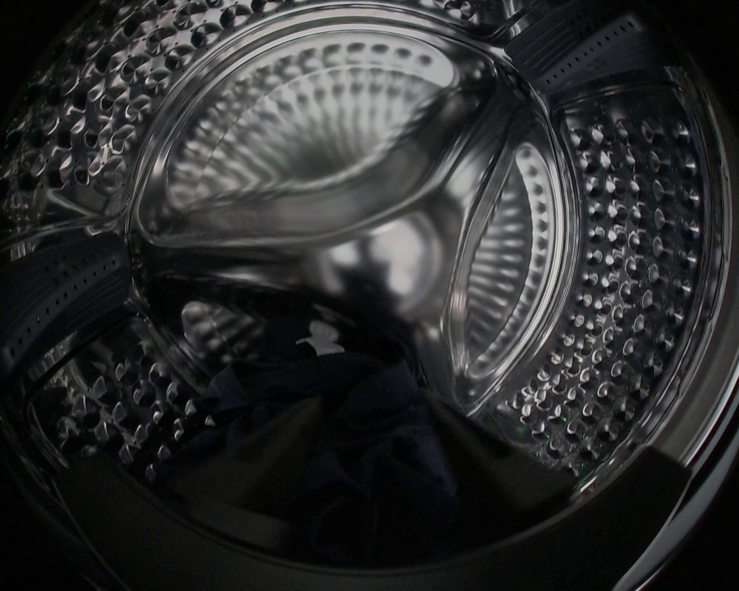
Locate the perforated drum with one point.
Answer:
(614, 231)

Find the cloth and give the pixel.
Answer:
(340, 440)

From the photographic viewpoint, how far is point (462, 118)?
0.120m
